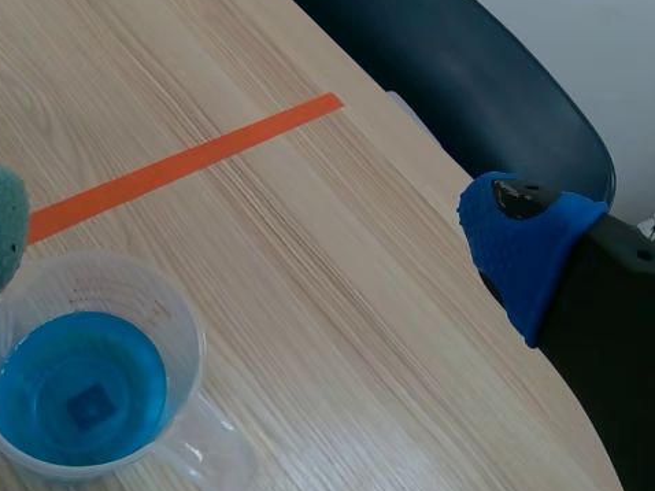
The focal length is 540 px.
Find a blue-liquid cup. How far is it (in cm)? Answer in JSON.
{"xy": [87, 357], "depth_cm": 28.3}
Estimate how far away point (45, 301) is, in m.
0.265
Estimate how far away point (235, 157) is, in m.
0.430
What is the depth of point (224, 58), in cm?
49.7
